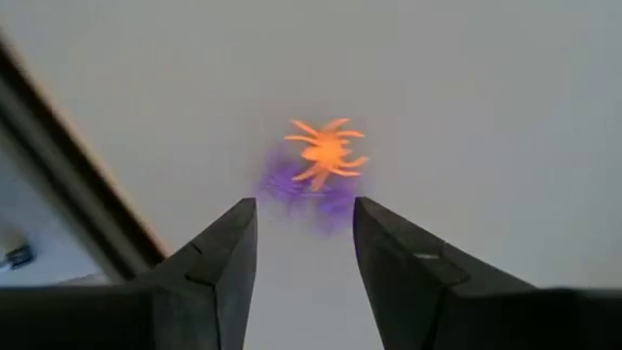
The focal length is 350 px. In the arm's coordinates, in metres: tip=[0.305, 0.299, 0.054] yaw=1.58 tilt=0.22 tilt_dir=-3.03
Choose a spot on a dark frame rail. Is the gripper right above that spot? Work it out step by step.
Dark frame rail: at (50, 166)
Going straight down, the gripper lands at: (301, 174)
Gap right in the picture ≈ -0.118 m
Gap up in the picture ≈ 0.005 m
Picture right, in the arm's axes = (cos(yaw), sin(yaw)) = (cos(1.58), sin(1.58)) = (-0.009, 1.000)
Picture up, in the arm's axes = (-sin(yaw), cos(yaw)) = (-1.000, -0.009)
Move = gap right · picture right + gap up · picture up = -0.118 · (-0.009, 1.000) + 0.005 · (-1.000, -0.009) = (-0.004, -0.118) m
New position = tip + move = (0.305, 0.299) + (-0.004, -0.118) = (0.301, 0.181) m
Length of the move = √((-0.004)² + (-0.118)²) = 0.118 m
Lined up (within 0.02 m)? 0.118 ≥ 0.02, so no
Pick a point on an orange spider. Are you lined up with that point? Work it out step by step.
Orange spider: at (326, 155)
Going straight down, the gripper lands at: (301, 174)
Gap right in the picture ≈ 0.012 m
Gap up in the picture ≈ 0.009 m
Picture right, in the arm's axes = (cos(yaw), sin(yaw)) = (cos(1.58), sin(1.58)) = (-0.009, 1.000)
Picture up, in the arm's axes = (-sin(yaw), cos(yaw)) = (-1.000, -0.009)
Move = gap right · picture right + gap up · picture up = 0.012 · (-0.009, 1.000) + 0.009 · (-1.000, -0.009) = (-0.009, 0.012) m
New position = tip + move = (0.305, 0.299) + (-0.009, 0.012) = (0.296, 0.311) m
Length of the move = √((-0.009)² + 0.012²) = 0.015 m
Lined up (within 0.02 m)? 0.015 < 0.02, so yes
